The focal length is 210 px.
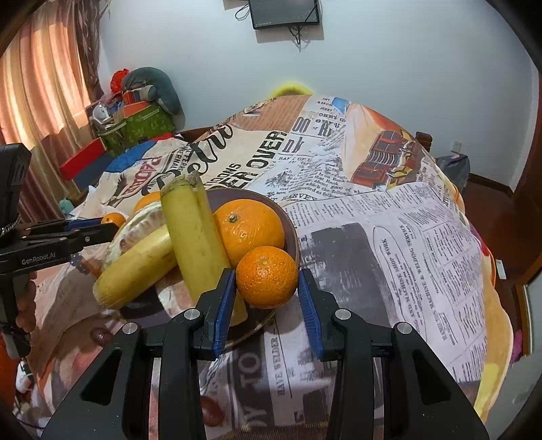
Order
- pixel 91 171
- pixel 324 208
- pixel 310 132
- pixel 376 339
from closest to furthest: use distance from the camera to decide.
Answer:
pixel 376 339, pixel 324 208, pixel 310 132, pixel 91 171

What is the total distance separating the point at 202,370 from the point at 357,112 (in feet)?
1.888

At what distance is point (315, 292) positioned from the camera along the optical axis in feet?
0.307

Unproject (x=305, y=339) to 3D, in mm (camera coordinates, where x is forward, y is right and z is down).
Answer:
(134, 29, 84)

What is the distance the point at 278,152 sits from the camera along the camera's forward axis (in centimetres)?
38.9

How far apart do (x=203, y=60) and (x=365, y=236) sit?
61.64 inches

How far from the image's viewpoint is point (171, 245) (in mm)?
149

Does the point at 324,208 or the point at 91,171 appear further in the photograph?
the point at 91,171

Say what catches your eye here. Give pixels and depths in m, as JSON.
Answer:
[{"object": "orange", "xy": [249, 230], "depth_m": 0.155}, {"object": "cushion", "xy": [160, 84], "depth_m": 1.163}, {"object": "bananas", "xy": [196, 234], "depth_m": 0.128}]

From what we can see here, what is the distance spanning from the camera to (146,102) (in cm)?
122.2

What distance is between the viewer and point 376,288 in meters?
0.156

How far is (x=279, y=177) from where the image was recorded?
1.040 ft

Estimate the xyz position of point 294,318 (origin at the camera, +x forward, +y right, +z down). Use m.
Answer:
(0.148, 0.023, 0.072)

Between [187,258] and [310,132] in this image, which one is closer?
[187,258]

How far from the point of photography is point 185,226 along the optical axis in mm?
126

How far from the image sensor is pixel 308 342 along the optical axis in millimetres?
133

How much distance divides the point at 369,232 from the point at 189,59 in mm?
1636

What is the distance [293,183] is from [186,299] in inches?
8.46
